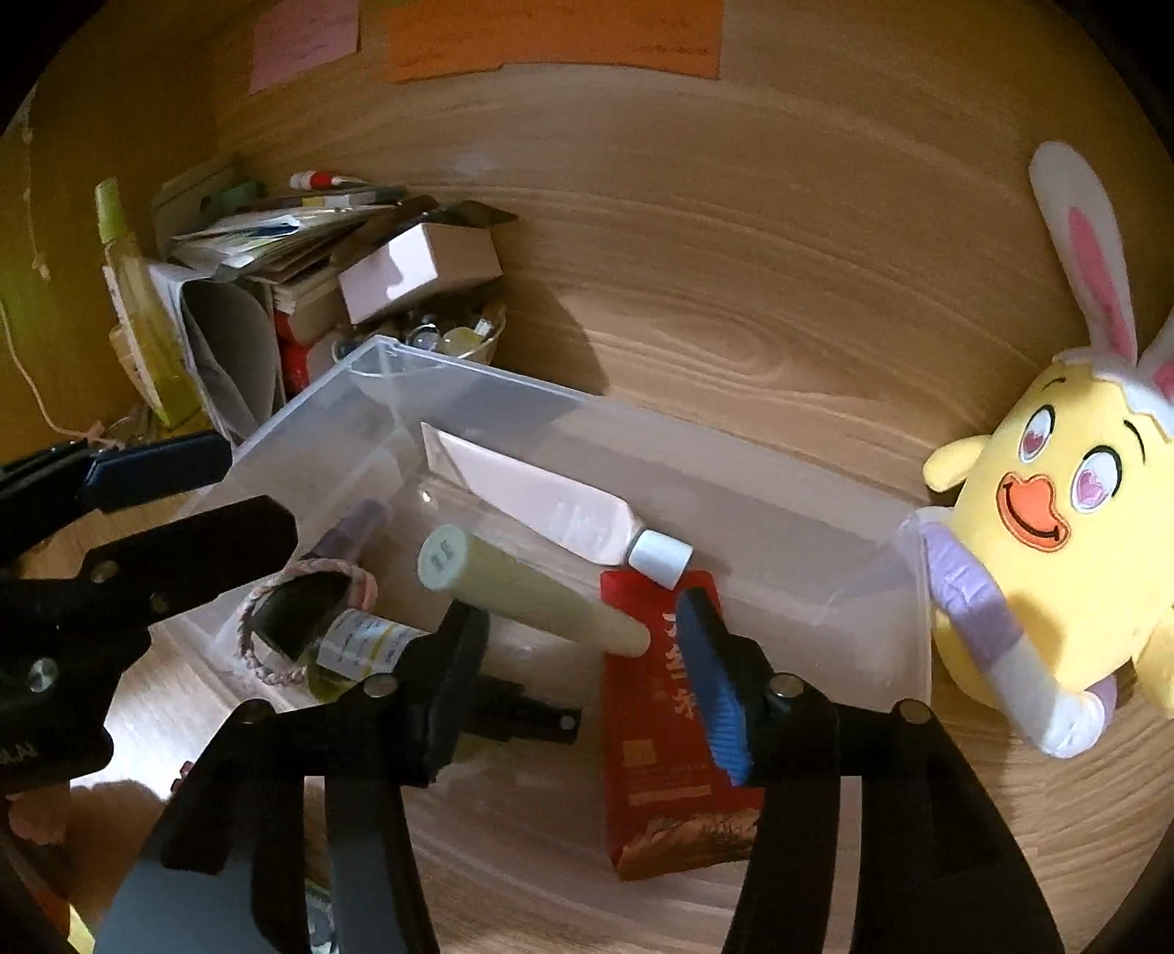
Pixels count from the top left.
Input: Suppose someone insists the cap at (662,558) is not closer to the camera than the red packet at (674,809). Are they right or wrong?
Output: right
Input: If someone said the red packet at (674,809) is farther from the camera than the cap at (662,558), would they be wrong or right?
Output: wrong
